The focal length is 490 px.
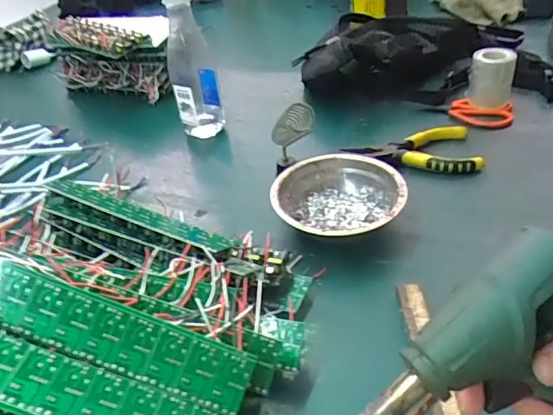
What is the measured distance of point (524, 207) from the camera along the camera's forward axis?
480 millimetres

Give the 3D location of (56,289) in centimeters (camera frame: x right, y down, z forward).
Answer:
(-13.7, 5.1, 30.2)

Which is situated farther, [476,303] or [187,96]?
[187,96]

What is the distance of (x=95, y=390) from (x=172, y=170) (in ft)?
1.164

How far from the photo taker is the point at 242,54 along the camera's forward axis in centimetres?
97.2

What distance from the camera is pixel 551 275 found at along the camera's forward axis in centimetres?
20.3

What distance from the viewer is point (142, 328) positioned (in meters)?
0.302

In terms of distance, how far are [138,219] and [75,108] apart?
510mm

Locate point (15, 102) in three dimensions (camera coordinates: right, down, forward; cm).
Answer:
(-45.7, -18.4, 84.9)

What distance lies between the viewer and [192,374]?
0.982 ft

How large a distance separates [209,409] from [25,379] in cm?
10.6

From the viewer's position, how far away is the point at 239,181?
0.572 meters

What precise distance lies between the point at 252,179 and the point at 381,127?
0.193 meters

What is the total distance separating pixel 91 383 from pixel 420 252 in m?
0.297

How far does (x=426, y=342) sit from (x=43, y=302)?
0.747 ft

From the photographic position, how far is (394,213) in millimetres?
435

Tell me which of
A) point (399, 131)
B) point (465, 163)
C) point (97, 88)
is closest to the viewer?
point (465, 163)

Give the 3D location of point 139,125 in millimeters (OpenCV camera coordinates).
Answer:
(-211, -127, 748)

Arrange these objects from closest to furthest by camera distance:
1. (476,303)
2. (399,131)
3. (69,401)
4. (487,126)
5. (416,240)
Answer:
(476,303) < (69,401) < (416,240) < (487,126) < (399,131)

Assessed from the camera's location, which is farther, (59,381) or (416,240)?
(416,240)

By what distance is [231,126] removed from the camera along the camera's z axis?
2.179 ft

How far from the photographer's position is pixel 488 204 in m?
0.486

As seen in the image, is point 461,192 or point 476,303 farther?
point 461,192
